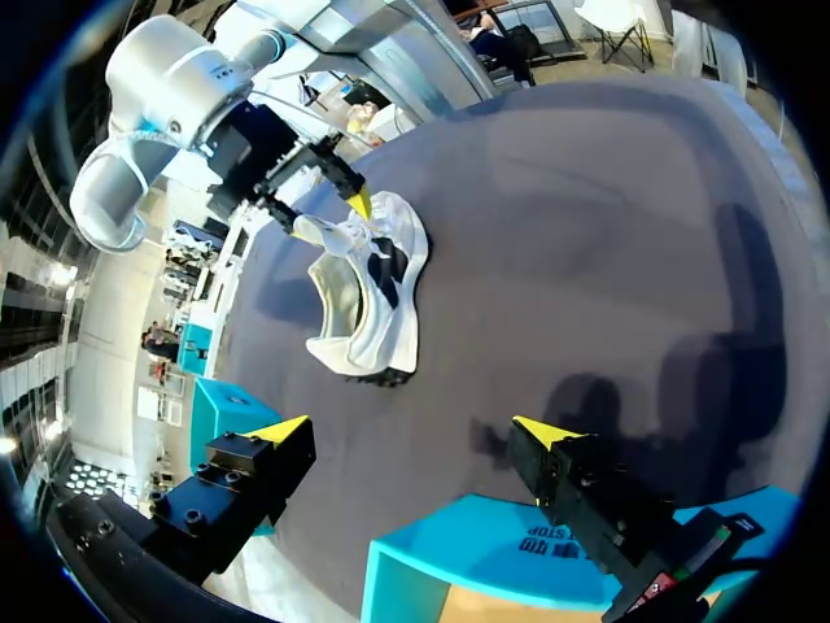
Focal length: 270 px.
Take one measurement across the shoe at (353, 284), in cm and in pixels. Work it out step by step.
True span ≈ 12.8 cm
Endpoints: (313, 280), (413, 291)
Apparent span = √((413 - 313)² + (291 - 280)²) = 101 px
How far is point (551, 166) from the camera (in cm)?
28.7
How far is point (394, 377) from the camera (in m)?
0.337
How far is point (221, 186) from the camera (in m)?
0.170
